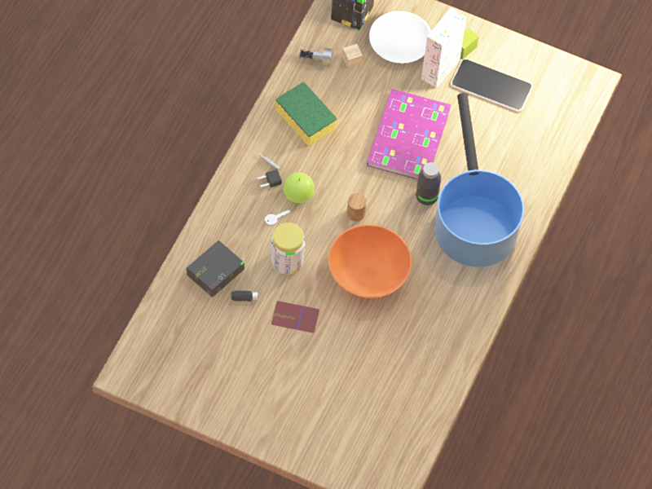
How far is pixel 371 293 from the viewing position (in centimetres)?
465.5

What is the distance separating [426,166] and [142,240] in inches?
43.71

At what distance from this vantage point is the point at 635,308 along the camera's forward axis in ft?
18.255

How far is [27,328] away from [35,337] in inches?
1.19

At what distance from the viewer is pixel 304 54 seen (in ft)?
16.121

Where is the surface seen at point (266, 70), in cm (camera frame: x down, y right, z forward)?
(-42.8, -14.7, 585.2)

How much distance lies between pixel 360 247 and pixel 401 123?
0.302 m

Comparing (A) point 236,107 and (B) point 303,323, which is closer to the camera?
(B) point 303,323

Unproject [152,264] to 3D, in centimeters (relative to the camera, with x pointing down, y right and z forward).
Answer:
(4.7, -40.5, 557.0)

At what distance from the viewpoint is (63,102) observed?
5.782 meters

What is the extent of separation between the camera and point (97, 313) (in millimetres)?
5500

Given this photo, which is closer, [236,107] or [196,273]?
[196,273]

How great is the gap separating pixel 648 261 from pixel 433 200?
3.374ft

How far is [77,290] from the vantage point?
5.527 metres

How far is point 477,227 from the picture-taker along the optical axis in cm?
474.8

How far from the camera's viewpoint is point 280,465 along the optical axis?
4478 millimetres

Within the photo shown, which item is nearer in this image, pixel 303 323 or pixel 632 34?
pixel 303 323
